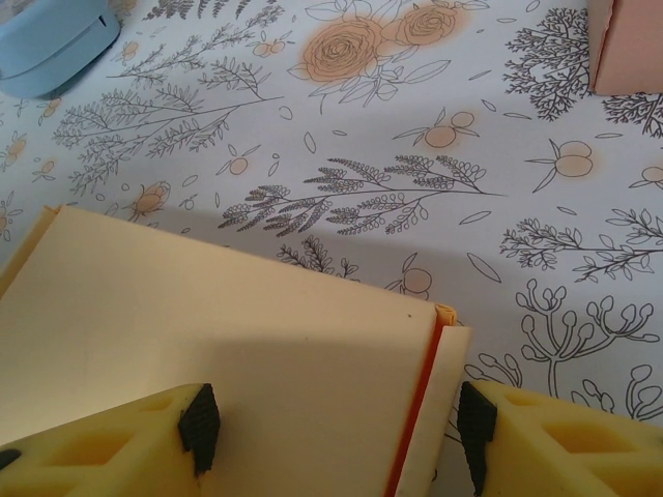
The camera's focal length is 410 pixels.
To line up with the gripper, the salmon paper box at (625, 26) must be moved to the left in this image.
Horizontal move in the image needed to bring the salmon paper box at (625, 26) to the small blue container at (52, 38): left.
Distance to the camera of the small blue container at (52, 38), compared with the salmon paper box at (625, 26): farther.
